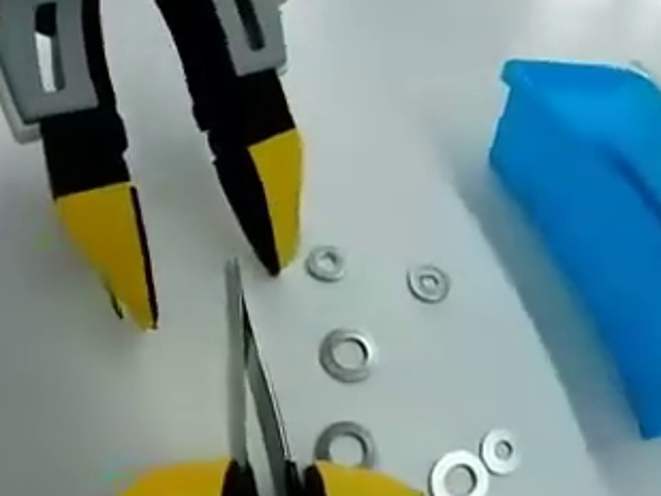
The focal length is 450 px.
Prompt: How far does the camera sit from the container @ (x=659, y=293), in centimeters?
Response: 11.2 centimeters

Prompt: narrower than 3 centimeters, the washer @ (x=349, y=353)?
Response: yep

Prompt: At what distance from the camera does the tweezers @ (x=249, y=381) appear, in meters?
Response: 0.140 meters

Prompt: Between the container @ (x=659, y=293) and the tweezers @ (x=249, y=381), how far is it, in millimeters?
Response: 144 millimeters

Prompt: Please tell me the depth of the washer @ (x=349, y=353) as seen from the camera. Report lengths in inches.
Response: 5.8 inches

